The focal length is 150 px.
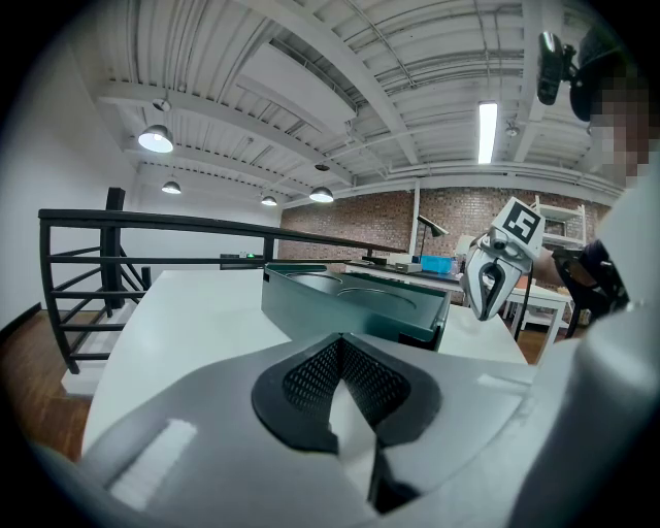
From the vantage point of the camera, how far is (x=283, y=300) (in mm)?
212

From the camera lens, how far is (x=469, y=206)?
6.832ft

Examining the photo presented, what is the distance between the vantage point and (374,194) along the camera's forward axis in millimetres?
3372

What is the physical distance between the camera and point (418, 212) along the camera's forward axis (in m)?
2.69

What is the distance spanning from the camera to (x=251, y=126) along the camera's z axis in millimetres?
1685

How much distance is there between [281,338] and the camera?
199 mm

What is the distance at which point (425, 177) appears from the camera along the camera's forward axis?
8.333 ft
